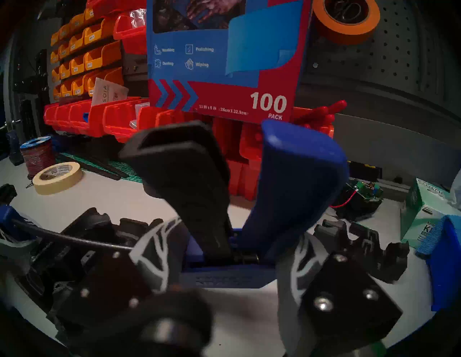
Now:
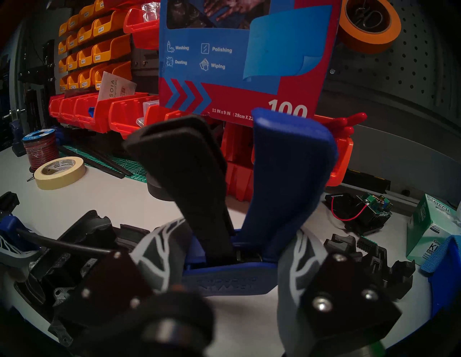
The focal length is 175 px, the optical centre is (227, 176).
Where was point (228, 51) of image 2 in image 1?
[210, 50]
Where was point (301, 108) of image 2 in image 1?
[281, 98]
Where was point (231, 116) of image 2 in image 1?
[217, 111]
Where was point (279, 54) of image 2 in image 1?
[257, 50]
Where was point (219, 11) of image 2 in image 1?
[200, 14]
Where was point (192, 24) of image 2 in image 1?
[176, 27]
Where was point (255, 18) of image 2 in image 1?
[233, 18]
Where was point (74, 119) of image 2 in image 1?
[69, 125]
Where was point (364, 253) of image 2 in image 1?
[356, 237]
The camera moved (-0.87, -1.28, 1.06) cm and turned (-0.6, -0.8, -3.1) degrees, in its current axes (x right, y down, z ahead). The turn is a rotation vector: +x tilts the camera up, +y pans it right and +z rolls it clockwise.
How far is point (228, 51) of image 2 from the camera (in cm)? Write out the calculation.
In image 1: (210, 50)
Lens distortion: too large to triangulate
Depth by eye ≈ 15.3 cm
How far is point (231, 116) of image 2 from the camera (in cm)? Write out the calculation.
In image 1: (217, 111)
Lens distortion: small
Without the rotation = (217, 111) rotated by (0.6, 0.8, 3.1) degrees = (223, 109)
Disparity in x = 223 - 231 = -8 px, too small to triangulate
Depth by eye ≈ 18.5 cm
